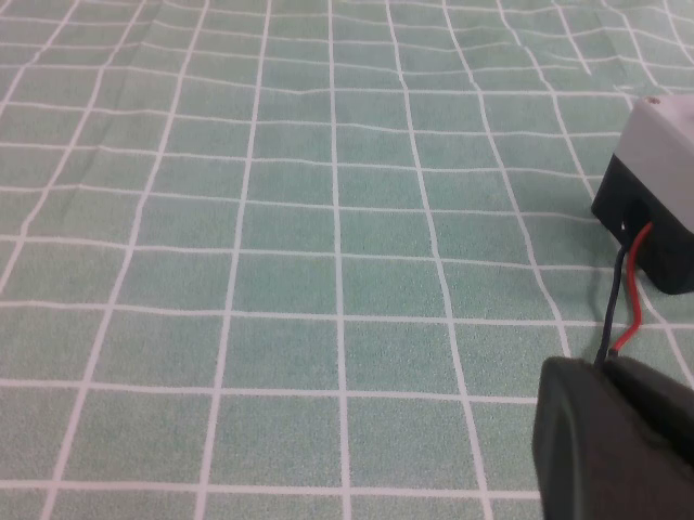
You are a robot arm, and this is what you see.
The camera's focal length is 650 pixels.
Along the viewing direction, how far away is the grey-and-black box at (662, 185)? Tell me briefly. Looks like 302 mm.
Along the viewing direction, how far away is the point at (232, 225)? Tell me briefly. Looks like 325 mm.
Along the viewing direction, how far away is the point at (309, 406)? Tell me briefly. Looks like 251 mm.
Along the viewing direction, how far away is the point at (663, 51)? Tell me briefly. Looks like 505 mm.
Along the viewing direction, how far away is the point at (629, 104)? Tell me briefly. Looks like 437 mm.
